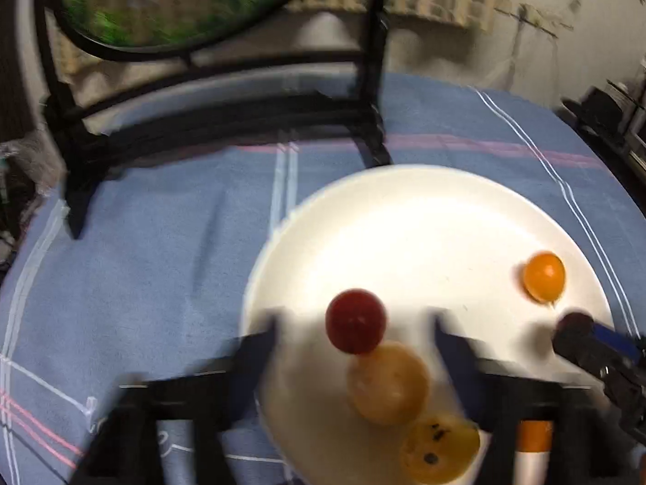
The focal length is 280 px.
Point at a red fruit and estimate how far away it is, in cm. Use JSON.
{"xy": [355, 321], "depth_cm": 11.6}
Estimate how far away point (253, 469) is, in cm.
10.8
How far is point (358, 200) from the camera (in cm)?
20.3
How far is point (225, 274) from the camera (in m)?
0.177
